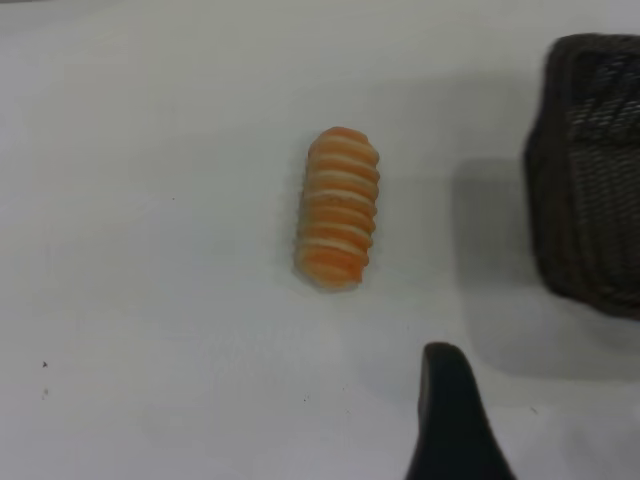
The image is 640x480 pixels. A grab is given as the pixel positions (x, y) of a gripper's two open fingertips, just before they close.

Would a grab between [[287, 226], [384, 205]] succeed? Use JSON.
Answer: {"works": true}

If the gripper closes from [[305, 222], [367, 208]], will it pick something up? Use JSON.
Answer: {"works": false, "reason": "too_narrow"}

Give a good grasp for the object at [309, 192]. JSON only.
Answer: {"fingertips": [[289, 202], [386, 217]]}

